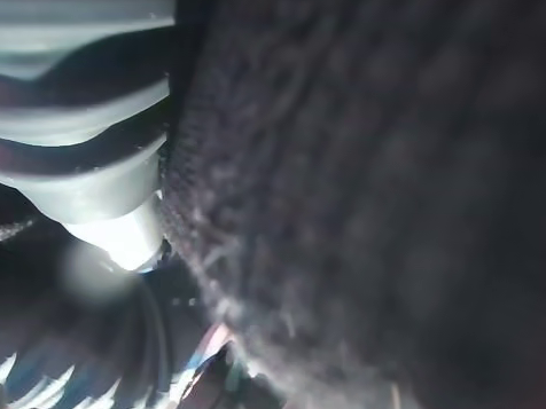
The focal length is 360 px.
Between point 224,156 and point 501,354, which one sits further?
point 224,156

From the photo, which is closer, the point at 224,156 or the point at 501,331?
the point at 501,331

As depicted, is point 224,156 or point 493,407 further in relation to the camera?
point 224,156

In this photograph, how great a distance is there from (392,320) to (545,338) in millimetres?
14

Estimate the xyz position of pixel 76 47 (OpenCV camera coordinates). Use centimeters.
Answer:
(-2.8, -2.2, 5.1)

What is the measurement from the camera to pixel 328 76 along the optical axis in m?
0.044

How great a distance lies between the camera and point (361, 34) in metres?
0.042

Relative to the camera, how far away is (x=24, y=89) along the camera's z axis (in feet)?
0.168

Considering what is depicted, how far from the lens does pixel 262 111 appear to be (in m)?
0.051

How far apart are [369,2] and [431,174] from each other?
0.067 feet

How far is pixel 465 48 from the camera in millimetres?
36

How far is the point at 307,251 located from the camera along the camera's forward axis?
0.048 meters

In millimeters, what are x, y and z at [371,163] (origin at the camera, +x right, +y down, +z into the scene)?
(11, -5, 42)

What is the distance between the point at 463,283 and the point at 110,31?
0.177 ft

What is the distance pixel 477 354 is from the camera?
0.120 ft

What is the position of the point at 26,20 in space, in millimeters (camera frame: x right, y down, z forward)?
(-30, -23, 43)

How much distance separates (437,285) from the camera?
0.038 meters

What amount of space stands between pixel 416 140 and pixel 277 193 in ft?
0.061

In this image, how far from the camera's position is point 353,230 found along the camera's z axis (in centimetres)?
4.4
